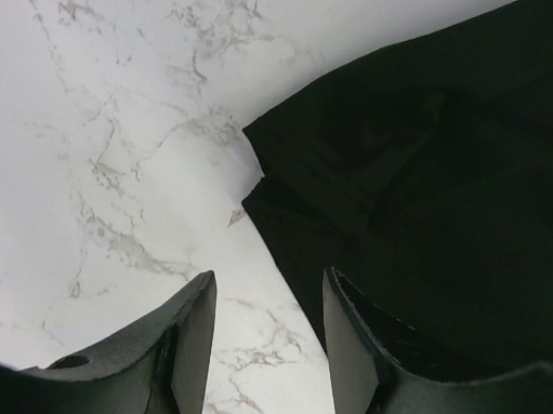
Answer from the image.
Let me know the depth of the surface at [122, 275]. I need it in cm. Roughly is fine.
Approximately 23 centimeters.

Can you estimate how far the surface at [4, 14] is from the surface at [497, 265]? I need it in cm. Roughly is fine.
Approximately 26 centimeters.

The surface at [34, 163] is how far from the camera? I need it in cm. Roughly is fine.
Approximately 23 centimeters.

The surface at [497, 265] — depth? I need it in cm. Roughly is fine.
Approximately 19 centimeters.

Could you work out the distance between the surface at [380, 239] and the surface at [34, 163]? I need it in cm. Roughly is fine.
Approximately 18 centimeters.

